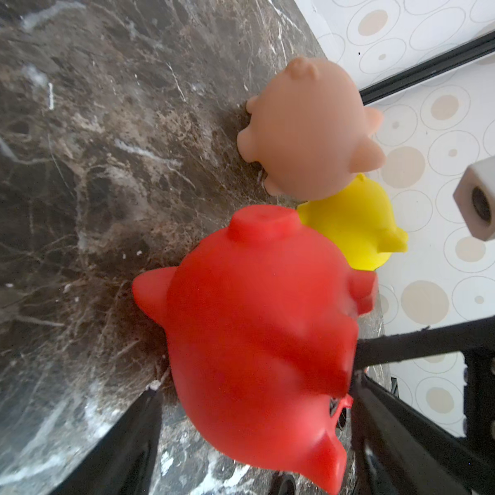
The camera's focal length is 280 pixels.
In the tool frame, what is the left/right and up/down move toward the peach pig at (307, 128)?
A: right: 4.3 cm, then down: 6.8 cm
B: left: 4.3 cm, then down: 6.8 cm
C: left: 4.3 cm, then up: 6.8 cm
D: right: 4.3 cm, then up: 6.8 cm
Answer:
D: right: 4.3 cm, then up: 6.8 cm
Left or right: where is the yellow pig at (346, 223) relative to the jaws?
A: right
B: left
Answer:
A: right
Does the TCP fall short of the yellow pig at (346, 223) after 34 cm along its heading?
A: Yes
B: No
Answer:
B: No
38 cm forward along the gripper axis — would that still leave it short of the peach pig at (307, 128)?
A: Yes
B: No
Answer:
B: No
